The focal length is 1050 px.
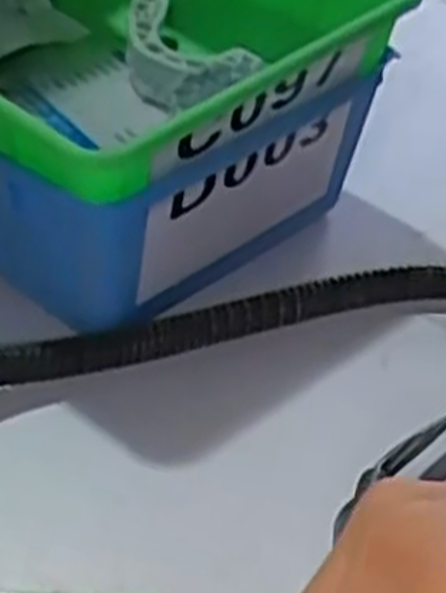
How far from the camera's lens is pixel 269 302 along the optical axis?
36.0 cm

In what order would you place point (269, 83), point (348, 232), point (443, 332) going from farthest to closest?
point (348, 232)
point (443, 332)
point (269, 83)

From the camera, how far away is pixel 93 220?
1.035 ft

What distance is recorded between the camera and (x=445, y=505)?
0.195m

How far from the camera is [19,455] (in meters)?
0.311

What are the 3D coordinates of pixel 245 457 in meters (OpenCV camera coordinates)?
(0.007, 0.050, 0.322)

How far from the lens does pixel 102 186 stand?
29.9 centimetres

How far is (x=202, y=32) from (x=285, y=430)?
0.180 metres

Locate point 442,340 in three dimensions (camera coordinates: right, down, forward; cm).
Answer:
(7.6, 1.6, 37.5)

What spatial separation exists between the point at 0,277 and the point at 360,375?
0.129 meters

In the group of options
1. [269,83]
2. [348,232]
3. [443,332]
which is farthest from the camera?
[348,232]

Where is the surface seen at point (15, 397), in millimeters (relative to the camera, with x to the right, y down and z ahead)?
(-66, 32, 328)

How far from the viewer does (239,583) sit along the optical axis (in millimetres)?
284

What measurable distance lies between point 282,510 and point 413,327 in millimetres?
100

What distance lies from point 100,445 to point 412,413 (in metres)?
0.105

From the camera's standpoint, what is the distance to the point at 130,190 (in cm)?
30.5

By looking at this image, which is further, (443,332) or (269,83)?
(443,332)

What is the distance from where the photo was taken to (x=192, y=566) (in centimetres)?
28.6

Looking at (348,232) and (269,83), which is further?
(348,232)

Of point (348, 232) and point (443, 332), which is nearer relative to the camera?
point (443, 332)

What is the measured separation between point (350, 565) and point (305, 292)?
17.7 centimetres

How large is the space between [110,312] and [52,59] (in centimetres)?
12.6

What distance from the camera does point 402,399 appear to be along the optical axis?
354 millimetres
